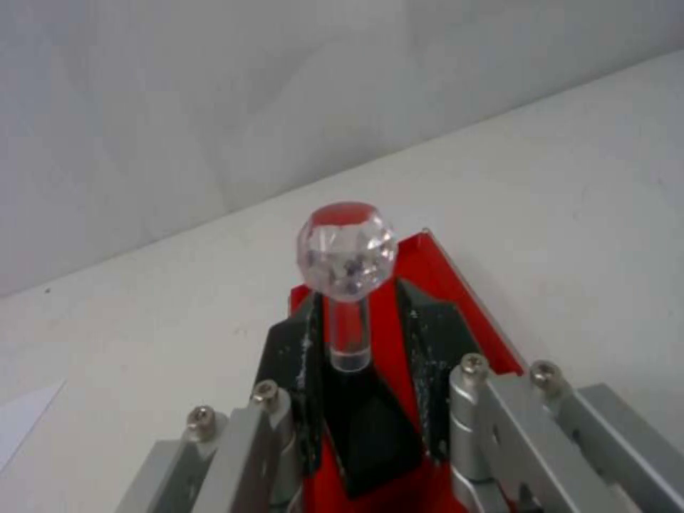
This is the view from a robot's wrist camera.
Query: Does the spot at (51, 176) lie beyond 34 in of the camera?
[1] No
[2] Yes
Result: [1] No
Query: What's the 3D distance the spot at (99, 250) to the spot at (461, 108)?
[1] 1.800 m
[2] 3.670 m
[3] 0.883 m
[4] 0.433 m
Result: [4] 0.433 m
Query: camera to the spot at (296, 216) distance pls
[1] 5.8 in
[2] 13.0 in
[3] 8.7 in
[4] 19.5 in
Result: [2] 13.0 in
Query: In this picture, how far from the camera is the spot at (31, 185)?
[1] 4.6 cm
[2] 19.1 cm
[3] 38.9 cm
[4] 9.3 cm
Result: [3] 38.9 cm
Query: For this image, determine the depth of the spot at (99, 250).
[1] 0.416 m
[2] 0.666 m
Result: [1] 0.416 m
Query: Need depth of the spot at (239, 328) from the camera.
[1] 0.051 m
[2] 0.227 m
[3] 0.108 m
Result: [2] 0.227 m
